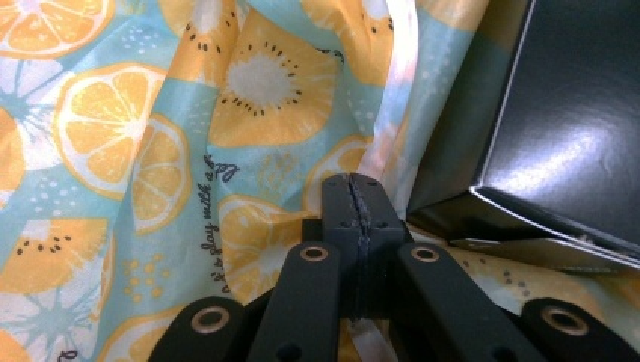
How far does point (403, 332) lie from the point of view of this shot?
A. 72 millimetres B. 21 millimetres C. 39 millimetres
A.
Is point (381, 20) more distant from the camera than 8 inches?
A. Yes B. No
B.
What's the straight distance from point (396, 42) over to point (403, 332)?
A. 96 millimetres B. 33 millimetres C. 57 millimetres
A.
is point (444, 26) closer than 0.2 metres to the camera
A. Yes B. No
A.
